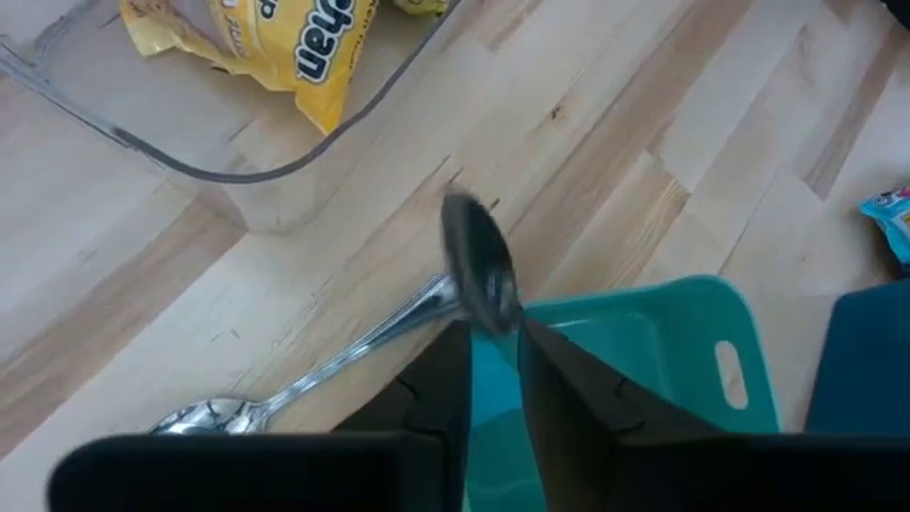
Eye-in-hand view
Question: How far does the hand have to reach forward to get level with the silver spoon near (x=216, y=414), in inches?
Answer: 2.5

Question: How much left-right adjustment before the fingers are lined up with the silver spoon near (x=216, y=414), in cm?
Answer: 11.3 left

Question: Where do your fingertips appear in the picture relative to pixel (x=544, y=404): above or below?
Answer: above

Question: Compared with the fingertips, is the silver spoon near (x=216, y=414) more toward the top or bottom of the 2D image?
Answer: bottom

